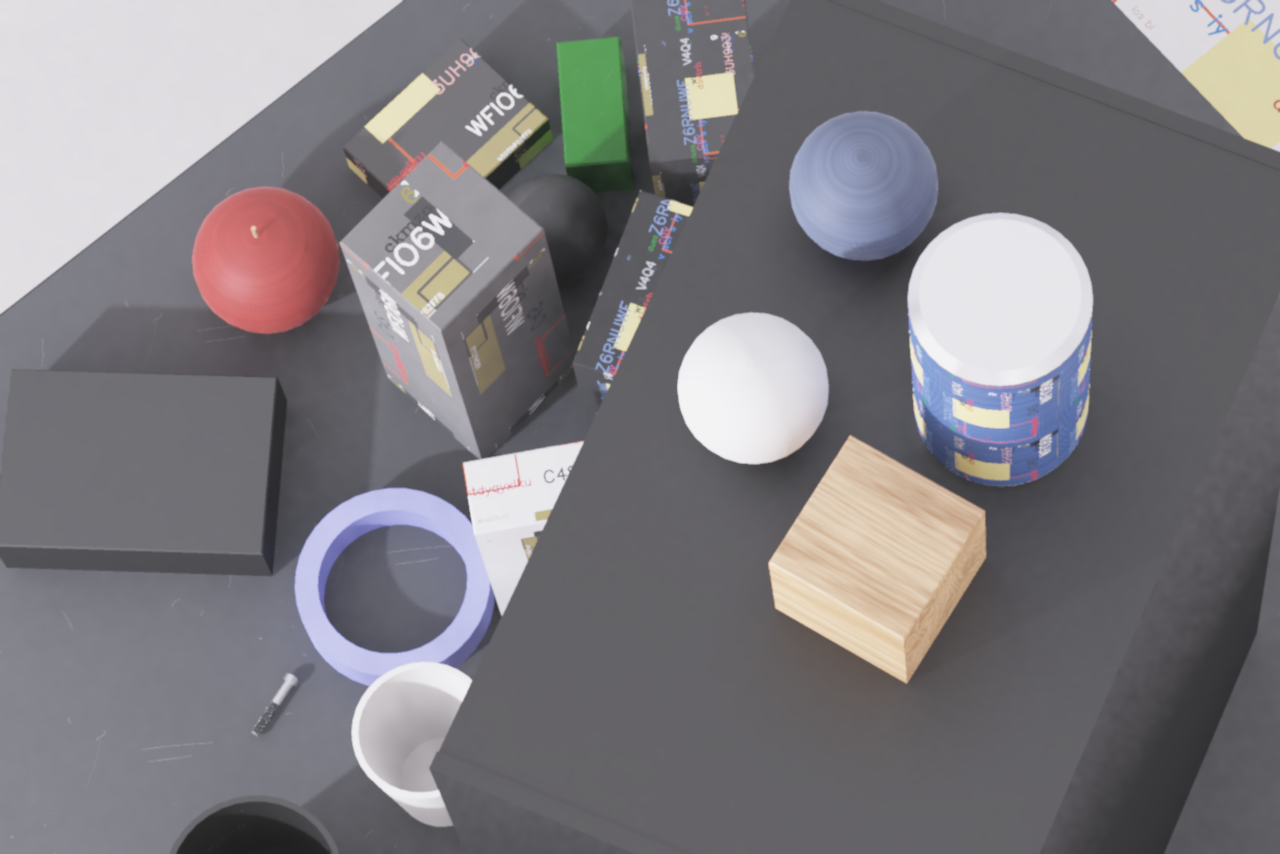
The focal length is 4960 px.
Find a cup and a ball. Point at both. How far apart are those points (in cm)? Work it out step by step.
Cup: at (408, 733), depth ≈ 247.1 cm
Ball: at (863, 185), depth ≈ 186.5 cm
Difference in the image plane ≈ 31.5 cm
Depth difference = 247.1 − 186.5 = 60.6 cm
Distance = √(difference in the image plane² + depth difference²) = √(31.5² + 60.6²) = 68.3 cm
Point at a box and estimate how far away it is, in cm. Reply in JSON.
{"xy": [461, 300], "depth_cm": 236.2}
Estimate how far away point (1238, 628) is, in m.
2.351
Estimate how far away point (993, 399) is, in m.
1.782
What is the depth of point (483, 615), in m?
2.492
